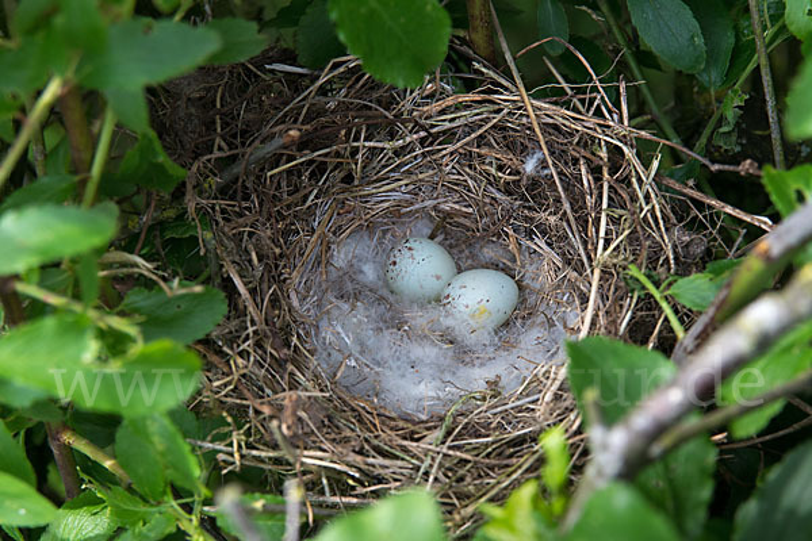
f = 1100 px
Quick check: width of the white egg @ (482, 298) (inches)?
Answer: Looks like 0.6in.
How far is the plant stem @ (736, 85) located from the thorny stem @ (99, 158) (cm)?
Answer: It comes to 15.8cm.
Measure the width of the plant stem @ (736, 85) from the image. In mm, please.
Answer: 2mm, roughly.
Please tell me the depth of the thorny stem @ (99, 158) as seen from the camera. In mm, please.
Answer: The camera is 214mm from the thorny stem @ (99, 158).
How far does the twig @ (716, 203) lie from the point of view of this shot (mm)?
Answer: Somewhere near 262mm.
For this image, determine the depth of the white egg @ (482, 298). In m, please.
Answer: Looks like 0.301m.
